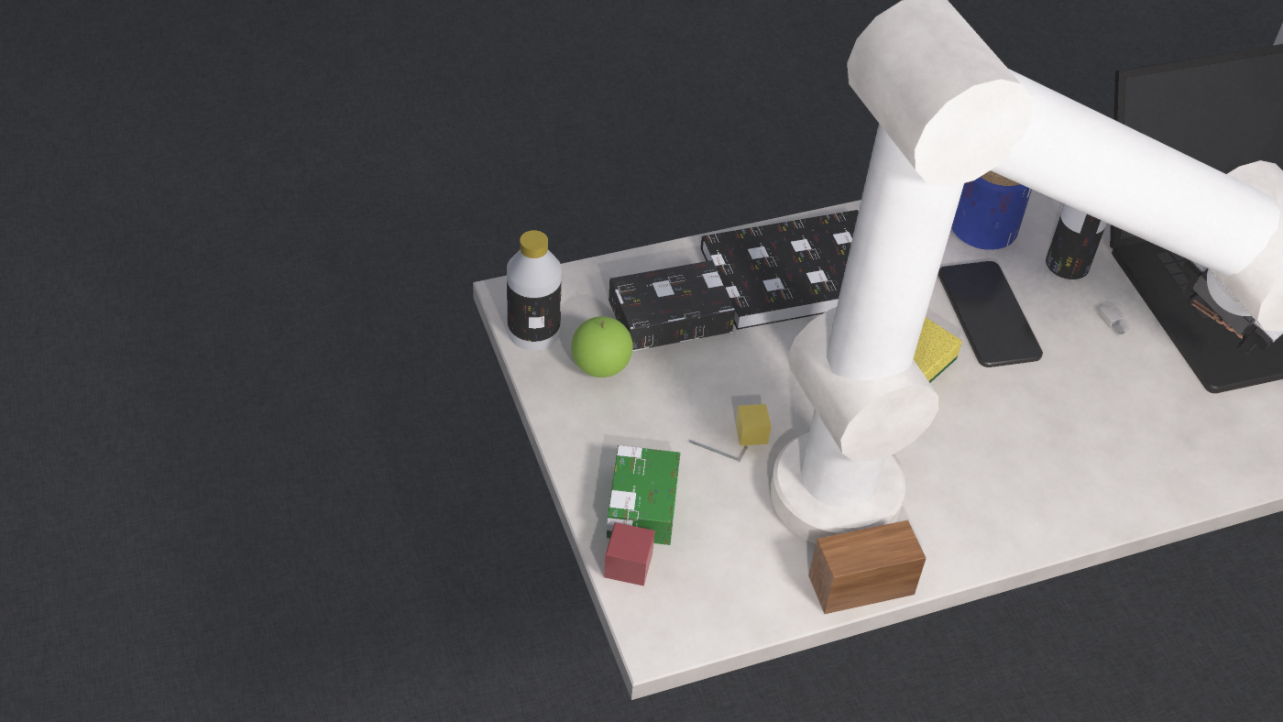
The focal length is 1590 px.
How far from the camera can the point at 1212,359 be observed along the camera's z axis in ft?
5.983

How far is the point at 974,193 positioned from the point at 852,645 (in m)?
0.950

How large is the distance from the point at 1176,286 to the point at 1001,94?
775mm

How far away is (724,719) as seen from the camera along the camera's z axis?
2.470 metres

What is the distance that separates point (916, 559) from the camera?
1.552 metres

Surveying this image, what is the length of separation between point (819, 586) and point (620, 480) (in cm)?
22.8

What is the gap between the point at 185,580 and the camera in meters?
2.589

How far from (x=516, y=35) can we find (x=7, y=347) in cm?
132.1

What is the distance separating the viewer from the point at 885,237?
1353 mm

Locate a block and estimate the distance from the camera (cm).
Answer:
(866, 566), 154.4 cm

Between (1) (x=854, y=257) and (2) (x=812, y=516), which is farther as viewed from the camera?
(2) (x=812, y=516)

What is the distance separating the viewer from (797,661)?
2546 millimetres

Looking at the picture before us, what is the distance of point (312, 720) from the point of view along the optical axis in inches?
95.80

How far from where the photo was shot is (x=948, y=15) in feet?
4.157

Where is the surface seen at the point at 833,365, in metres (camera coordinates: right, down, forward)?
(0.180, 0.004, 1.497)

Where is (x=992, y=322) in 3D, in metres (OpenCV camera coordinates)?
(0.408, -0.044, 1.850)

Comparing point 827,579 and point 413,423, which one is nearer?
point 827,579

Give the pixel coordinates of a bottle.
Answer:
(533,294)

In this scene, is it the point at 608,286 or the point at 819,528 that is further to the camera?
the point at 608,286
